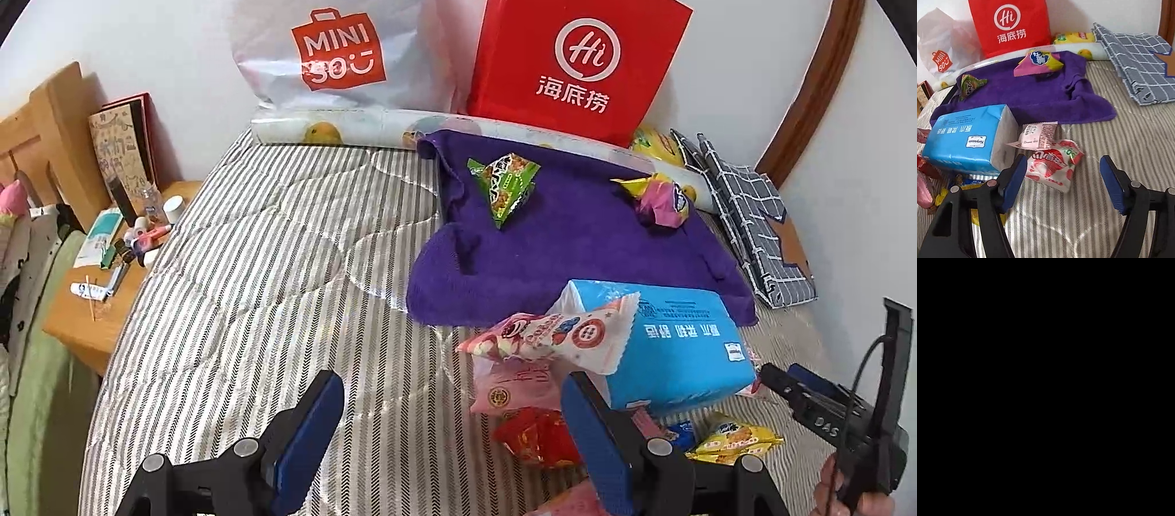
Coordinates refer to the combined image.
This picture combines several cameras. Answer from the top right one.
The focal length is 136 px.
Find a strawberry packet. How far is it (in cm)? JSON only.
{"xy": [1054, 166], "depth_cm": 14.2}
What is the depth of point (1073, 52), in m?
0.321
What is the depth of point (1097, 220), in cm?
11.7
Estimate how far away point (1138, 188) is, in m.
0.062
